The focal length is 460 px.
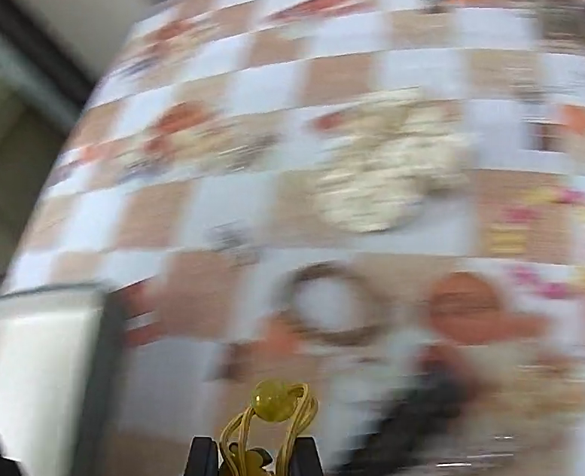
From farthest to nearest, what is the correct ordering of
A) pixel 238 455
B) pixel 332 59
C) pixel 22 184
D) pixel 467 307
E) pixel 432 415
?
pixel 22 184, pixel 332 59, pixel 467 307, pixel 432 415, pixel 238 455

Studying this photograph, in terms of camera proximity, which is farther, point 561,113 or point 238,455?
point 561,113

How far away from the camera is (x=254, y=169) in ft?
1.121

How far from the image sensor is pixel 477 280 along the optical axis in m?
0.241

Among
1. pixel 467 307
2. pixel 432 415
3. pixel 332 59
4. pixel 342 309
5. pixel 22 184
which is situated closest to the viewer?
pixel 432 415

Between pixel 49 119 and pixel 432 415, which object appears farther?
pixel 49 119

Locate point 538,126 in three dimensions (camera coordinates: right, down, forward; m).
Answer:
(0.166, -0.084, 0.279)

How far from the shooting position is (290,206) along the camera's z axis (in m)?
0.311

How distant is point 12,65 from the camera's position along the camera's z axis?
0.893m

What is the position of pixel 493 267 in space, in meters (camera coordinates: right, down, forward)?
(0.112, 0.012, 0.242)

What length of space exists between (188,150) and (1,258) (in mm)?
971

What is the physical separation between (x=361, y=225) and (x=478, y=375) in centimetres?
11.1

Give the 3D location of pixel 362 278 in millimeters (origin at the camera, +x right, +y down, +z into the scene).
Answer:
(40, 22, 265)

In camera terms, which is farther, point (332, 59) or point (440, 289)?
point (332, 59)

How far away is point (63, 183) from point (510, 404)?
0.436 meters

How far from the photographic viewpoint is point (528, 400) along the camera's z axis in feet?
0.654

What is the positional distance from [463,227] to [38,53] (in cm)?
105.3

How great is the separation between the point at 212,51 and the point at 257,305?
0.300 m

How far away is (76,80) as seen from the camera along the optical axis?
3.399 ft

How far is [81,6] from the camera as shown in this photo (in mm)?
876

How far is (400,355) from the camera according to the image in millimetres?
234

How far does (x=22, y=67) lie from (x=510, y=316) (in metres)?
1.092

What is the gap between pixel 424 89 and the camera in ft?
1.079
